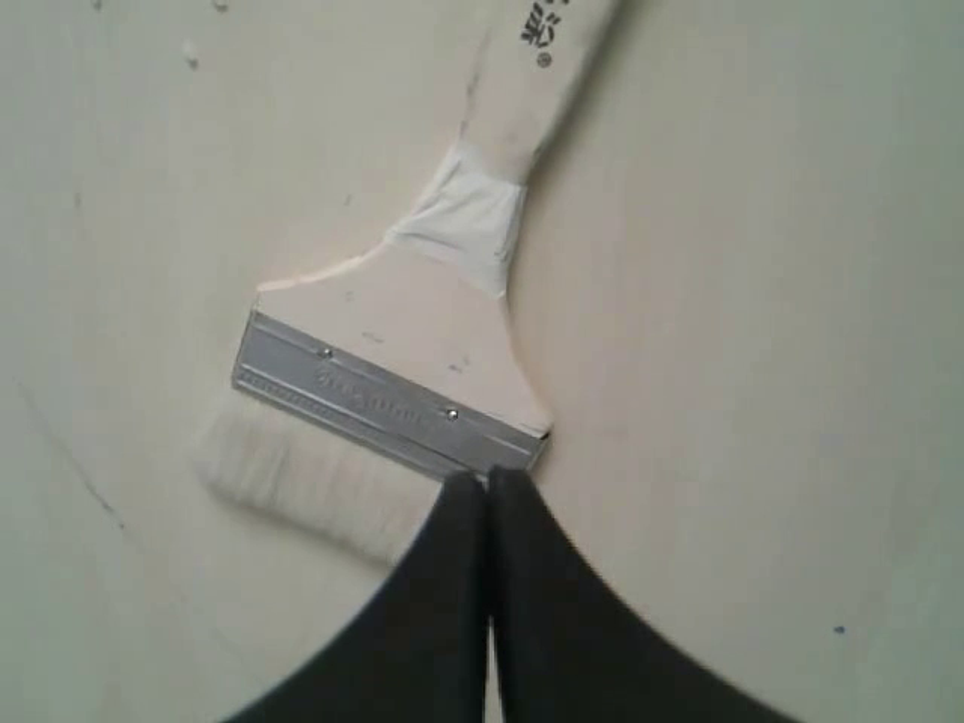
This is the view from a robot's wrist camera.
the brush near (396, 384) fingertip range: 3.9 inches
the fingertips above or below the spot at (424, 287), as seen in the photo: below
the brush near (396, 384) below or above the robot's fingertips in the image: above
